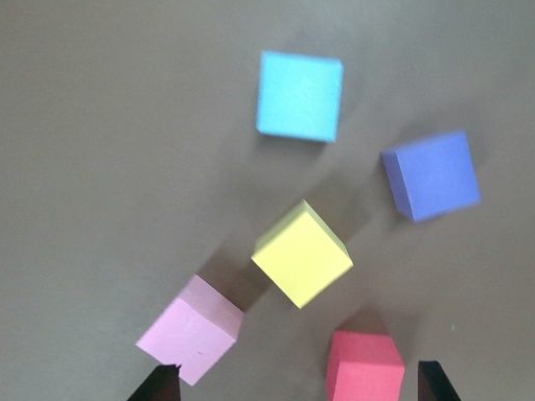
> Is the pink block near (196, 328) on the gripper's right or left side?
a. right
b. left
b
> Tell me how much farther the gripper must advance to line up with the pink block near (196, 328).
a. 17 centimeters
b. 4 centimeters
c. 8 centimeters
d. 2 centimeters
a
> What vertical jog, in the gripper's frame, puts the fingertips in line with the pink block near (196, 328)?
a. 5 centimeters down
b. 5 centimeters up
a
